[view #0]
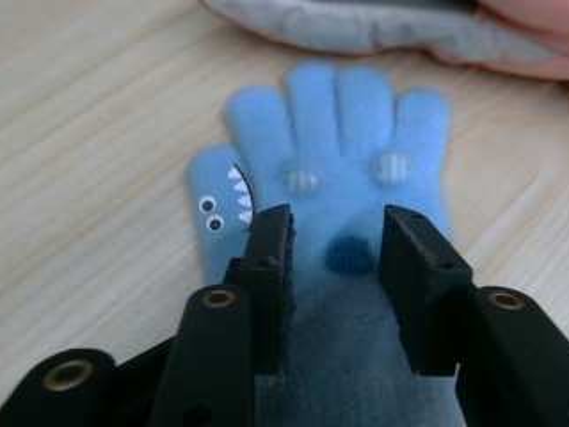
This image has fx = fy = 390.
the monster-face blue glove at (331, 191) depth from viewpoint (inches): 5.0
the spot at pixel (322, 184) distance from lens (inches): 5.0
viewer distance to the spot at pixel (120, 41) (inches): 6.0
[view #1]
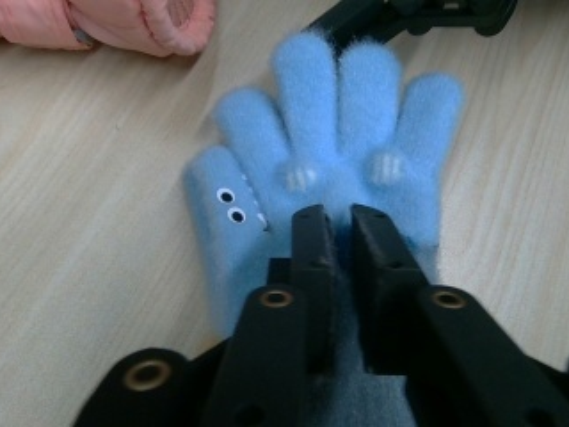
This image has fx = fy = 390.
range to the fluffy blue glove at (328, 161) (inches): 4.2
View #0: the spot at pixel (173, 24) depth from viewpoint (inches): 6.1
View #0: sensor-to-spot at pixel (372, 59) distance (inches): 5.7
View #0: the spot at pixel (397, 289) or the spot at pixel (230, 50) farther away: spot at pixel (230, 50)
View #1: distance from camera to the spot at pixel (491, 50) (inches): 6.7
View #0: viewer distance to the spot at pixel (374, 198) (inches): 4.9
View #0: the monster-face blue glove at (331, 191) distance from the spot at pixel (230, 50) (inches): 2.7
